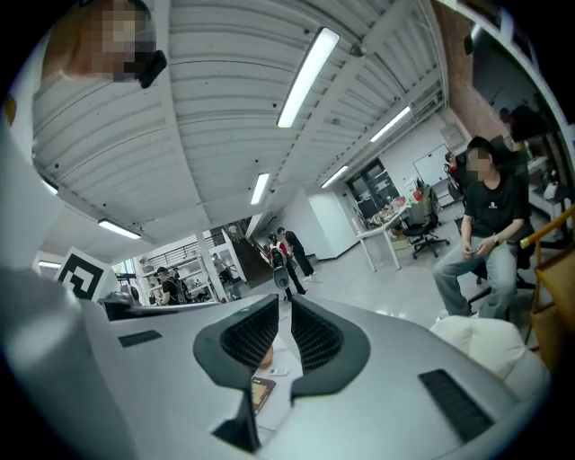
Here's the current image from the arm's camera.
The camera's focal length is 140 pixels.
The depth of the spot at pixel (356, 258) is 3.67 meters.
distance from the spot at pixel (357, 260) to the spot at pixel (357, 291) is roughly 1.54 meters
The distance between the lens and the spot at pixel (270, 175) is 3.26 meters.
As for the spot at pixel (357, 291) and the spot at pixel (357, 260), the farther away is the spot at pixel (357, 260).
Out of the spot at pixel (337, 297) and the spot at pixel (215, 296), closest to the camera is the spot at pixel (337, 297).
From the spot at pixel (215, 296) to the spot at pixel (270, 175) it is 3.75 meters.
